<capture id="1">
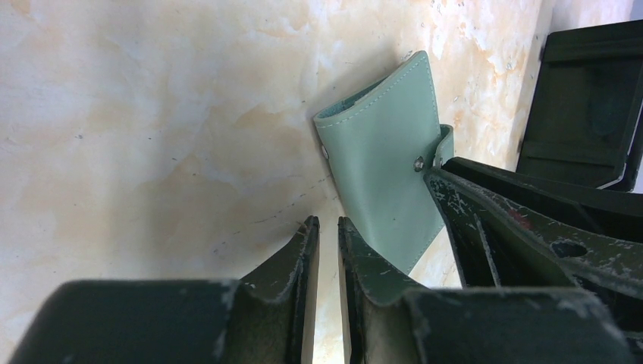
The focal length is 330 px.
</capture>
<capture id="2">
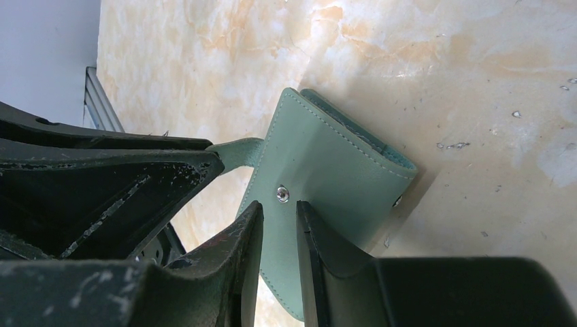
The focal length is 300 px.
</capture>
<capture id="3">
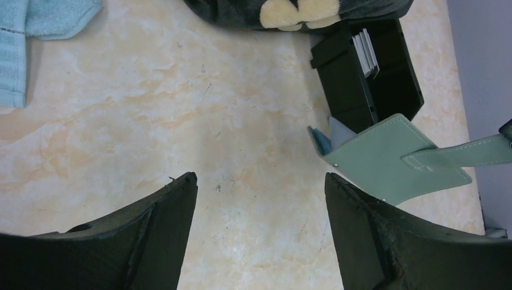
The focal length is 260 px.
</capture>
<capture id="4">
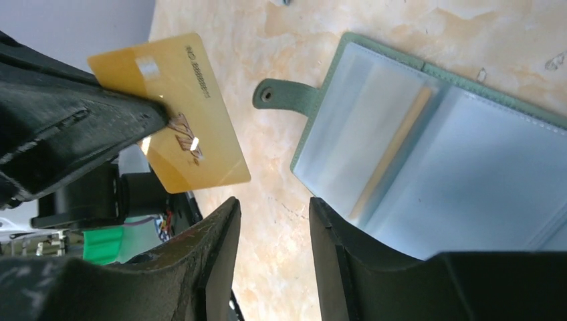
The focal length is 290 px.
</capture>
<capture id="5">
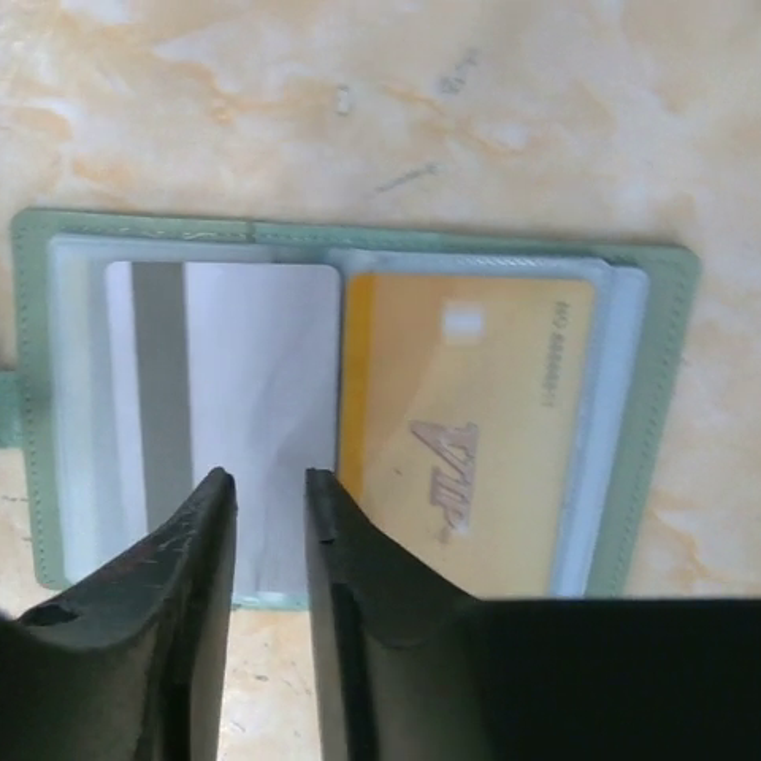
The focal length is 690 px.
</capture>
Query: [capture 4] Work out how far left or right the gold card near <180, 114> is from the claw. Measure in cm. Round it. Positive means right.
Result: -5
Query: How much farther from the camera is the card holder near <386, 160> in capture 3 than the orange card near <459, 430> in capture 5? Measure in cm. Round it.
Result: 6
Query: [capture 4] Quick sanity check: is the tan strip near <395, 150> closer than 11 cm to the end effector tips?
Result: yes
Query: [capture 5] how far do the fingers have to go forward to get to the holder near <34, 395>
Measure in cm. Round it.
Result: 3
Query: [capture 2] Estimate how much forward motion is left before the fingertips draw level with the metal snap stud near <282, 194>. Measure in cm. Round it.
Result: 1
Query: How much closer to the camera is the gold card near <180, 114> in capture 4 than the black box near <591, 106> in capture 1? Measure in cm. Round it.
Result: 14
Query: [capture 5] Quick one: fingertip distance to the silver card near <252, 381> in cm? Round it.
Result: 3
